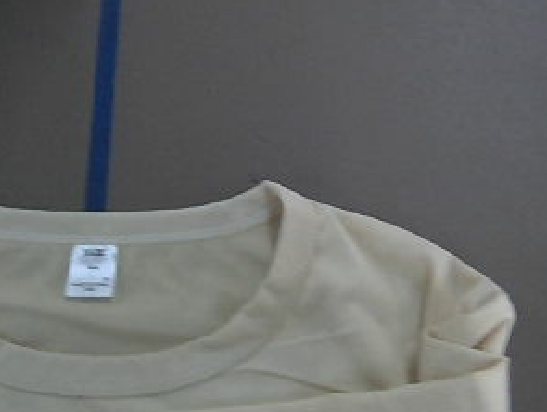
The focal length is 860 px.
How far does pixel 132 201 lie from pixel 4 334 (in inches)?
3.23

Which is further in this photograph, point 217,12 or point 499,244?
point 217,12

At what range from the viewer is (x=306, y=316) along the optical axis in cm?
38.1

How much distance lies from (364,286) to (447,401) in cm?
6.8

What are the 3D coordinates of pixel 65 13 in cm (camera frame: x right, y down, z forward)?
(-10.6, -9.8, 43.6)

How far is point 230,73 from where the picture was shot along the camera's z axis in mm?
421

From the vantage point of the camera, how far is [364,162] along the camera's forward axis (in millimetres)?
403

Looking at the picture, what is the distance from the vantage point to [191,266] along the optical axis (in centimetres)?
39.1

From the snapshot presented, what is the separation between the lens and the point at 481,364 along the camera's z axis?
33.9 cm

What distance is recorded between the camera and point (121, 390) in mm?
375

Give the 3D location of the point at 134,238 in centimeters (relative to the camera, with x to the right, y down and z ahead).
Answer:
(-6.4, 1.5, 39.6)

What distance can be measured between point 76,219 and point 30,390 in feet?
0.258

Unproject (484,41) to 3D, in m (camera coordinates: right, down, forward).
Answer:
(0.104, -0.081, 0.419)

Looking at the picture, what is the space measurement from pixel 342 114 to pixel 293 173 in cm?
3.8

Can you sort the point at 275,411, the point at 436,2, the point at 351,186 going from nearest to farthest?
the point at 275,411, the point at 351,186, the point at 436,2

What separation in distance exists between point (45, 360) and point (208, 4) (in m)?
0.191

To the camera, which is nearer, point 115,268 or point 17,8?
point 115,268

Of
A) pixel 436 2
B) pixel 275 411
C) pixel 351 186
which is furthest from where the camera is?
pixel 436 2

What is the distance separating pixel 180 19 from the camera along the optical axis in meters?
0.431

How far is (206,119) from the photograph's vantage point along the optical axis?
413mm

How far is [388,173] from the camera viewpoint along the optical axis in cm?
40.1

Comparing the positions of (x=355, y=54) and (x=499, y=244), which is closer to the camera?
(x=499, y=244)

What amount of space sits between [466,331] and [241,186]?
12.4 cm
